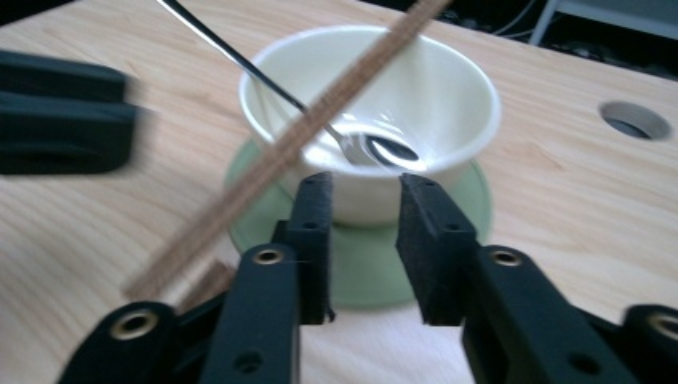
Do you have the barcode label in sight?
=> no
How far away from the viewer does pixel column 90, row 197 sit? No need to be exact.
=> 204 millimetres
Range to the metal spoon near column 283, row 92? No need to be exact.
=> 176 millimetres
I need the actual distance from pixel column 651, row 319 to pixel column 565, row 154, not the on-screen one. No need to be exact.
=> 218 millimetres
